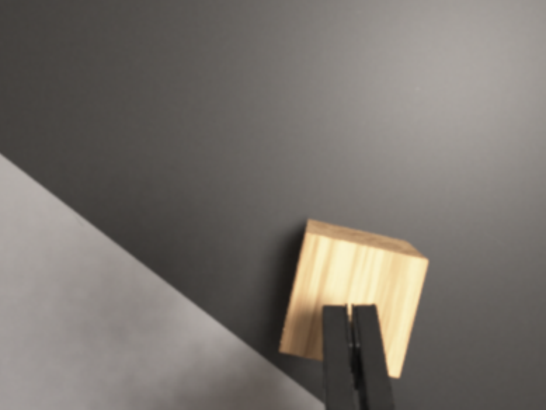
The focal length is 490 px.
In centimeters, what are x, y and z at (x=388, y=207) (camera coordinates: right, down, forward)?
(4.8, 0.1, 19.8)

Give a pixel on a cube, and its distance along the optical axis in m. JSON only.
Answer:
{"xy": [353, 281], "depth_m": 0.160}

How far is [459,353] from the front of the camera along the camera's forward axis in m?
0.200

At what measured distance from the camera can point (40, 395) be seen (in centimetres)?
21.9

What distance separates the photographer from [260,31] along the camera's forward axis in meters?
0.197

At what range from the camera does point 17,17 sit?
0.675ft

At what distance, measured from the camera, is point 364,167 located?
0.647 ft

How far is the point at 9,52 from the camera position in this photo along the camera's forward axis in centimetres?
20.7

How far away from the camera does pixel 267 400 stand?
0.688 feet

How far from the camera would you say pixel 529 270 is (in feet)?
0.637

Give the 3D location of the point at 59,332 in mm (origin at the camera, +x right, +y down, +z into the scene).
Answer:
(-90, 54, 216)
